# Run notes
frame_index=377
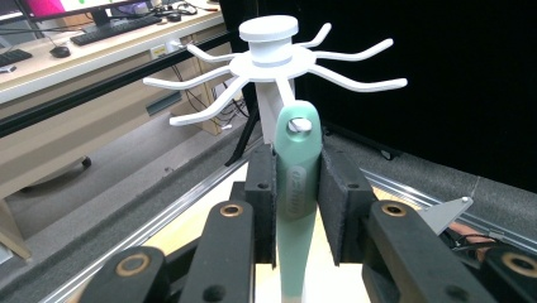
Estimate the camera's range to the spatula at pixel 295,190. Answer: The camera is 0.11 m from the spatula at pixel 295,190.
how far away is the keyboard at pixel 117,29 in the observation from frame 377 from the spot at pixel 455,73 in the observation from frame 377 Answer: It comes to 1.60 m.
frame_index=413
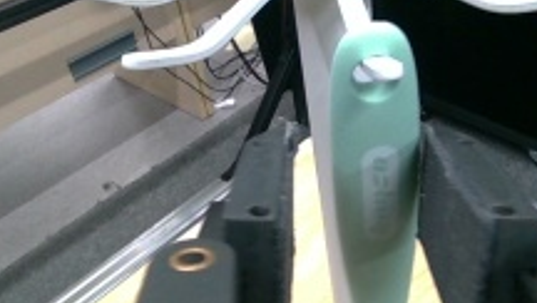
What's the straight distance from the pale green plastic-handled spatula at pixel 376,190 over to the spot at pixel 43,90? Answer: Roughly 1.52 m.
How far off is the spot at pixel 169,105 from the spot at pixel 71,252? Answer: I get 0.69 m.
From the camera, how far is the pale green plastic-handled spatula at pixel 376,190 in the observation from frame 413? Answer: About 0.11 m.
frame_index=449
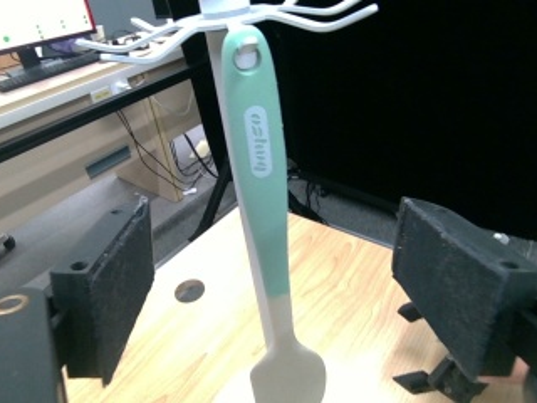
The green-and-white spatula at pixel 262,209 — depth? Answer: 0.14 m, roughly.
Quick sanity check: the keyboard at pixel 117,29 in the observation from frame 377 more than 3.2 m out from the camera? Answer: No.
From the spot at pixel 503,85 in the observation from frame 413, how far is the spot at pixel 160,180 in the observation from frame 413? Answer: 1.05 m
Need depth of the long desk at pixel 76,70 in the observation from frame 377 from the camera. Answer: 1.14 m.
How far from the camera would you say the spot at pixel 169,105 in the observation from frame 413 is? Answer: I'd estimate 2.01 m.
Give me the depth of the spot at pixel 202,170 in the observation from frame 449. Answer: Maybe 2.11 m.
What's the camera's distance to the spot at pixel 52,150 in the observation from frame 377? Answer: About 1.20 m from the camera.
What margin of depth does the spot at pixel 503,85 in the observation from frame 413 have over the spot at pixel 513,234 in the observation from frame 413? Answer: 1.38 m behind.
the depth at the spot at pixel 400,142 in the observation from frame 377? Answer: I'd say 1.46 m.
